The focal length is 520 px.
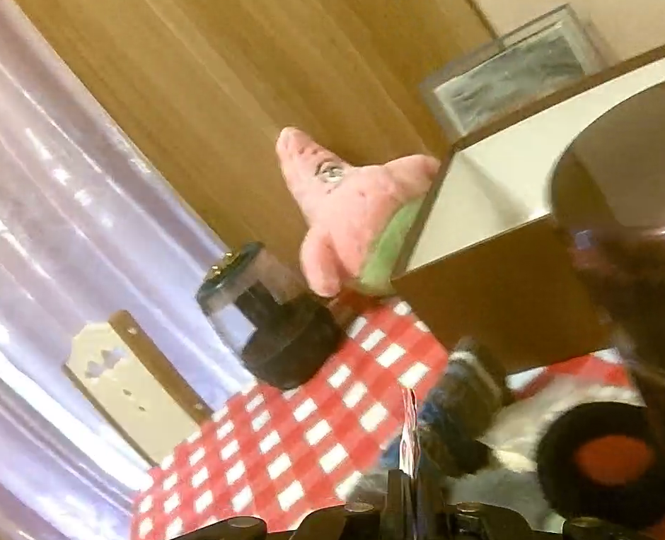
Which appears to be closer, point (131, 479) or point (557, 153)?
point (557, 153)

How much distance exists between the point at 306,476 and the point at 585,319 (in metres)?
0.29

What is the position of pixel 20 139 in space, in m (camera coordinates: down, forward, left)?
(-0.401, 1.298, 0.895)

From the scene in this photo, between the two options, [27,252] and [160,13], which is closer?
[160,13]

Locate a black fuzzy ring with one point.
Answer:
[603,461]

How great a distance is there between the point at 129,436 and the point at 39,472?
1.755 feet

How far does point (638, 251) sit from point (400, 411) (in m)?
0.37

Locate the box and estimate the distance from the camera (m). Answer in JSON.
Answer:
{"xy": [518, 249], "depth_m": 0.314}

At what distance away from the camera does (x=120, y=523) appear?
1549mm

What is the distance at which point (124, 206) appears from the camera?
141.3 cm

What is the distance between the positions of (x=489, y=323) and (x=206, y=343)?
4.264 ft

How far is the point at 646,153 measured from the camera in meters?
0.14

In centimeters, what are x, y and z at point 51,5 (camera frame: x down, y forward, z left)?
(-36.3, 57.3, 38.1)

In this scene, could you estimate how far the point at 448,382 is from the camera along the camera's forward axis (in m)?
0.31

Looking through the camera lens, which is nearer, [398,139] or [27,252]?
[398,139]

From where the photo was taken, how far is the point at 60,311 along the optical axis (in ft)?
4.63

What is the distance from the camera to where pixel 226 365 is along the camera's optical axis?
5.190ft

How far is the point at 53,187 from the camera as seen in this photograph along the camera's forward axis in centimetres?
135.4

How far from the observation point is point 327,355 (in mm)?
624
